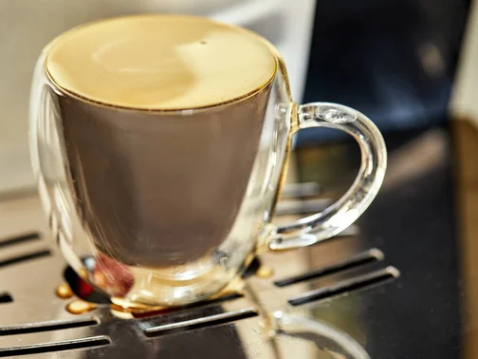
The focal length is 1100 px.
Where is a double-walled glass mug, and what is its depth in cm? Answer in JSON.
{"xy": [175, 155], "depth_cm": 32.2}
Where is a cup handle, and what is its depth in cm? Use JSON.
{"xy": [358, 188], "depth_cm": 35.9}
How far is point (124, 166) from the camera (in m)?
0.325
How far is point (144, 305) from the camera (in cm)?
35.8
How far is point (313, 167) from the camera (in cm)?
43.5
